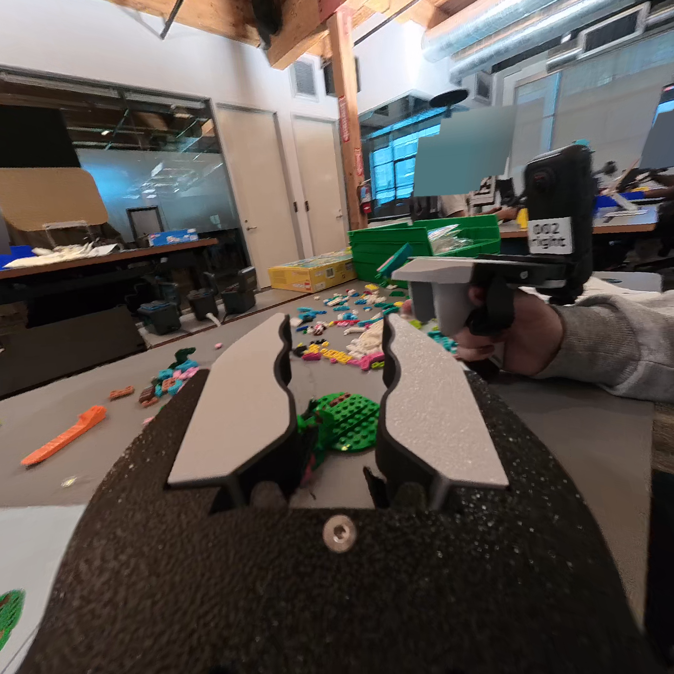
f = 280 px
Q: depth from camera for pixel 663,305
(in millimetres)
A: 241 mm.
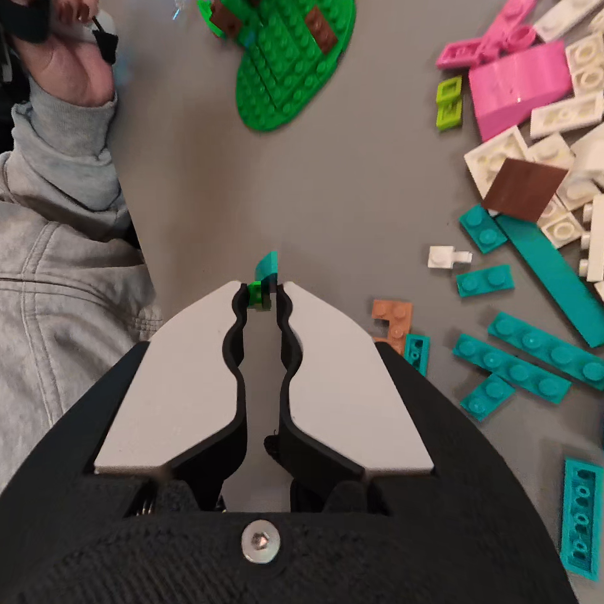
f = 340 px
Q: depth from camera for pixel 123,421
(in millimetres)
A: 68 mm.
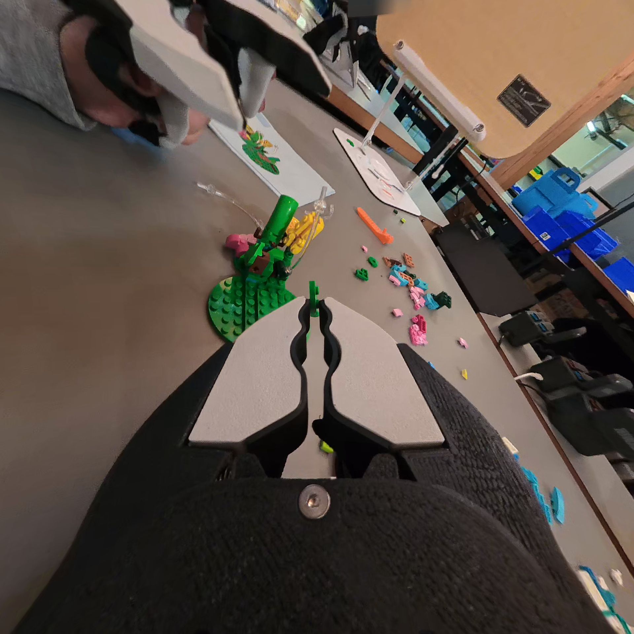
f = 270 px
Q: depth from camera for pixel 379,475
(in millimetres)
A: 57 mm.
